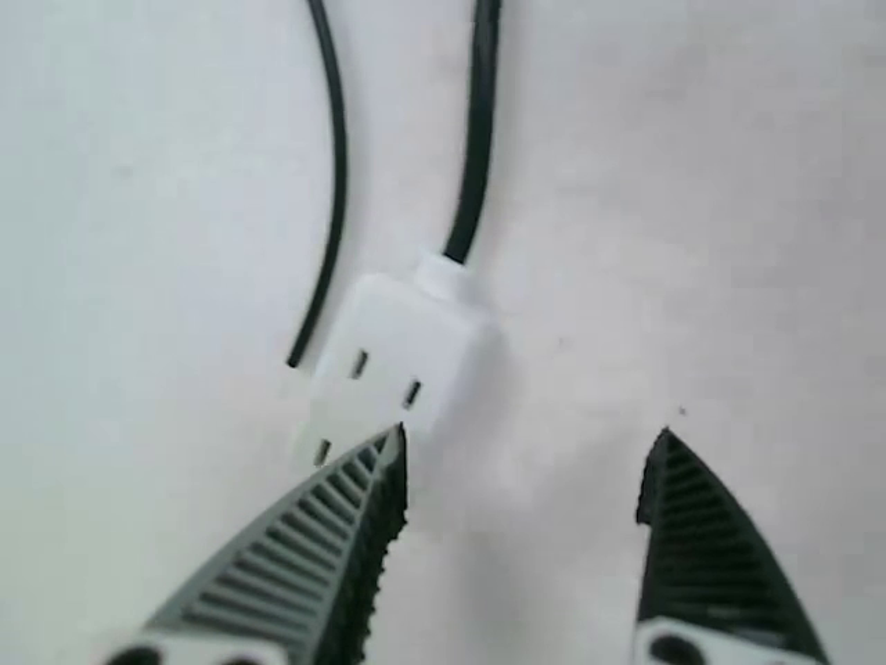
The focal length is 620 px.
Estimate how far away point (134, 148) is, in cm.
14.8
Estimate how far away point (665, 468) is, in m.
0.109
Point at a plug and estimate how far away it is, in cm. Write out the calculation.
Location: (404, 352)
Edges: (326, 345), (457, 401)
Size in the image = √((457 - 326)² + (401 - 345)²) = 142 px
True size ≈ 2.9 cm
Distance from the camera = focal length × true size / size in the image = 620 × 2.9 / 142 = 12.7 cm
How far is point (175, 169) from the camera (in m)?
0.147
